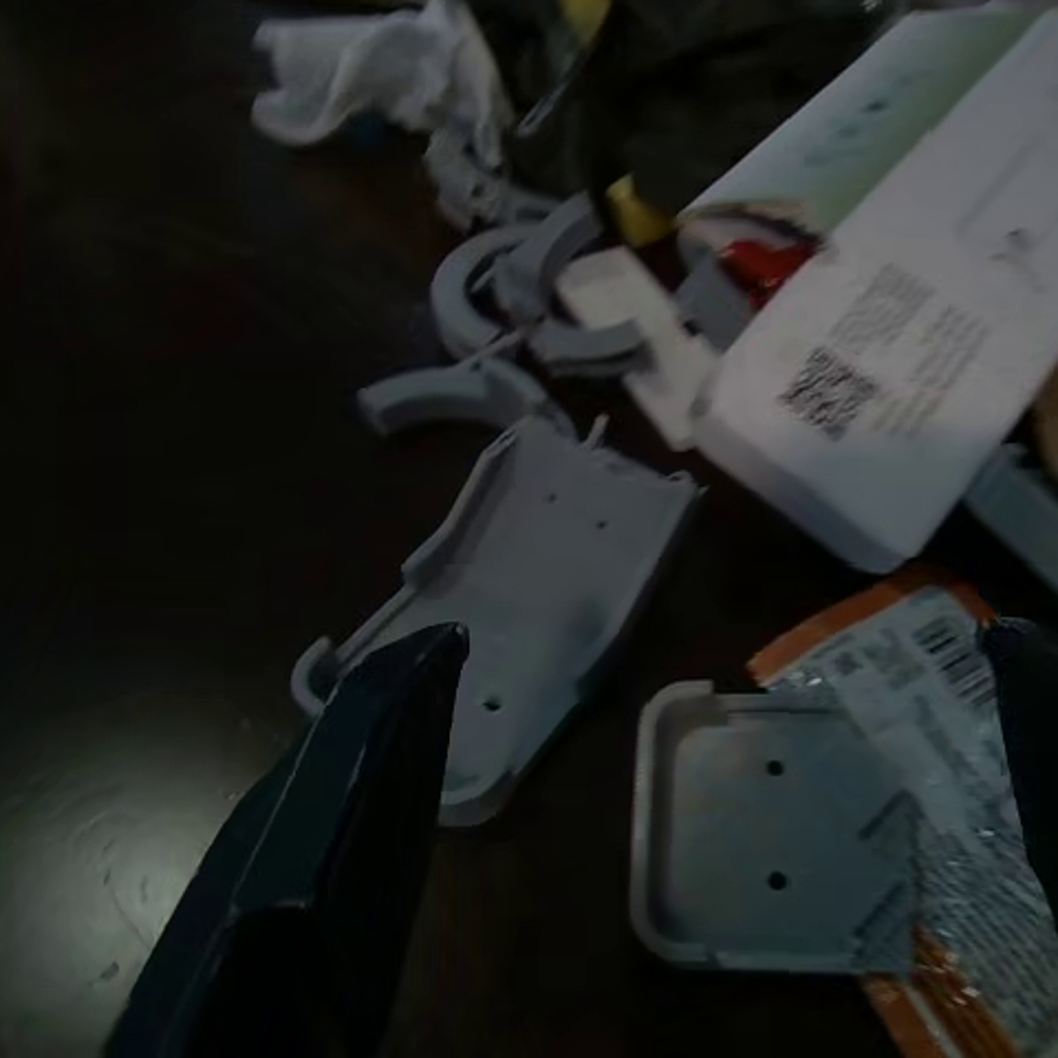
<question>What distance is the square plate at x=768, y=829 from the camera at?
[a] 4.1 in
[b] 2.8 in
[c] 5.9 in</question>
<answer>[c] 5.9 in</answer>
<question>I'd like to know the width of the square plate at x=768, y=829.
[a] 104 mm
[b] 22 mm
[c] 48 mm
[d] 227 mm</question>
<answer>[c] 48 mm</answer>
